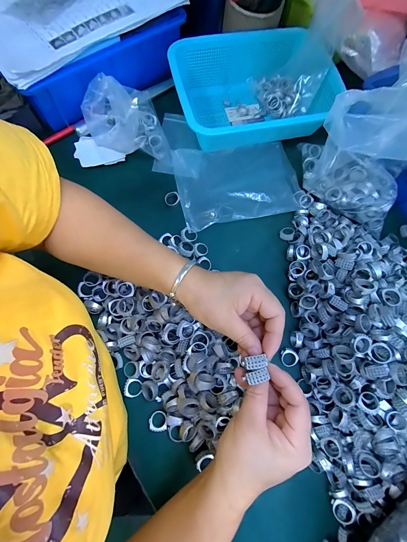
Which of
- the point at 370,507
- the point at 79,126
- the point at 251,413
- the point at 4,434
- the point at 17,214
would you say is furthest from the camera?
the point at 79,126

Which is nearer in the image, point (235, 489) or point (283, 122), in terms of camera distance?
point (235, 489)

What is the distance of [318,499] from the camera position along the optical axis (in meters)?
0.301

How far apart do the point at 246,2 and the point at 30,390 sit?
61.4 cm

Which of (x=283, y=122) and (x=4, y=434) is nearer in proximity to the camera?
(x=4, y=434)

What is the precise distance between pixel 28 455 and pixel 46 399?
3.4cm

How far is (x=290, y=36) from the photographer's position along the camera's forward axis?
1.357ft

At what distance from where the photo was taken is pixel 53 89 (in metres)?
0.362

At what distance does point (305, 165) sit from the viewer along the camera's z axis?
0.418 metres

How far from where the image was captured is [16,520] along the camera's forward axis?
142 millimetres

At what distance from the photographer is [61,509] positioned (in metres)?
0.166

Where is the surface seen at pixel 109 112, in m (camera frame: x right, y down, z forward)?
(-0.157, -0.263, 0.403)

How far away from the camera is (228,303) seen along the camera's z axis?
0.749 feet

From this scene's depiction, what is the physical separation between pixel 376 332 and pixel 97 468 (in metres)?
0.320

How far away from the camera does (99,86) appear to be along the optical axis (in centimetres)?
36.9

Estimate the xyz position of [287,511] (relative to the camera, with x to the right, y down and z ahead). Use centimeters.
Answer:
(10.6, 30.3, 30.6)

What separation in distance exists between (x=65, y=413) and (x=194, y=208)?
0.312m

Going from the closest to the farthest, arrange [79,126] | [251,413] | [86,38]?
1. [251,413]
2. [86,38]
3. [79,126]

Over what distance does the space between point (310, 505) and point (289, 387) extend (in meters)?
0.211

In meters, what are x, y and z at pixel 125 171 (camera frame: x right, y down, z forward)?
(-0.134, -0.170, 0.416)

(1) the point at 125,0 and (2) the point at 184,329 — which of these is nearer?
(2) the point at 184,329

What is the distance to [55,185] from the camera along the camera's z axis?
236 millimetres

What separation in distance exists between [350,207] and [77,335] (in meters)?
0.417
